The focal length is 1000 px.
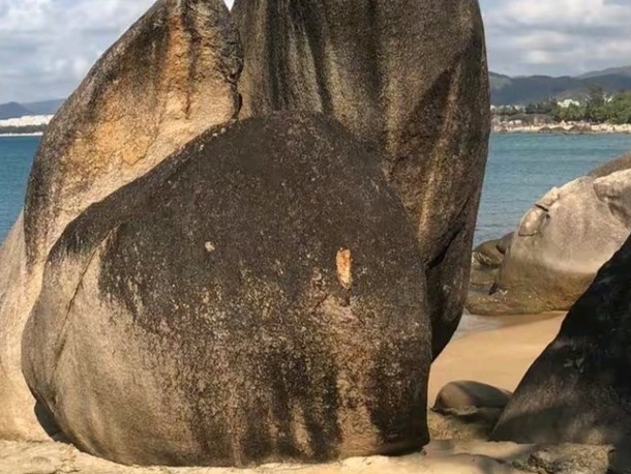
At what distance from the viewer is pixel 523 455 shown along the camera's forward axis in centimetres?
620

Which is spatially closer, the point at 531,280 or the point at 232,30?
the point at 232,30

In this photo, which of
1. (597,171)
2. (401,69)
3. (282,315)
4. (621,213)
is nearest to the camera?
(282,315)

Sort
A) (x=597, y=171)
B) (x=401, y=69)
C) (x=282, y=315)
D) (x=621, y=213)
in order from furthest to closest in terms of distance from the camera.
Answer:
1. (x=597, y=171)
2. (x=621, y=213)
3. (x=401, y=69)
4. (x=282, y=315)

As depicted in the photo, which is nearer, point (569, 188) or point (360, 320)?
point (360, 320)

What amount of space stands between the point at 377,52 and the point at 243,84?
129 cm

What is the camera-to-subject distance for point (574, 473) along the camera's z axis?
568cm

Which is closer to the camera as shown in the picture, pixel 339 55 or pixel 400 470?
pixel 400 470

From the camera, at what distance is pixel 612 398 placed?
6.43 m

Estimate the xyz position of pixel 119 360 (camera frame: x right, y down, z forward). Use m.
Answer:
(-1.20, 0.75, 6.13)

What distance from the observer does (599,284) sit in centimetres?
693

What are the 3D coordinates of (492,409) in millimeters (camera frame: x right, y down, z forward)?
(1524, 1478, 8782)

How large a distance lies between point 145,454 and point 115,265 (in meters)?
1.19

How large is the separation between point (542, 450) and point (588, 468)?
0.42 metres

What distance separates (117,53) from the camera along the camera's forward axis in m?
7.47

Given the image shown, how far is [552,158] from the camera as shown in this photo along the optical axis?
69.7m

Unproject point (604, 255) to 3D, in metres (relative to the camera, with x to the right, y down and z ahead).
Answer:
(4.38, 0.27, 15.40)

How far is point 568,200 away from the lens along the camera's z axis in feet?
52.5

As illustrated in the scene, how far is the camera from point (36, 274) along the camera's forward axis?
24.7 ft

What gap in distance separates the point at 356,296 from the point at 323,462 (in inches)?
41.7

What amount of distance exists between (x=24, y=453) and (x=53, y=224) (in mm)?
1777

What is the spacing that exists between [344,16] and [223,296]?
2.34 m

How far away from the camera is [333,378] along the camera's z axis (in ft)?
19.7
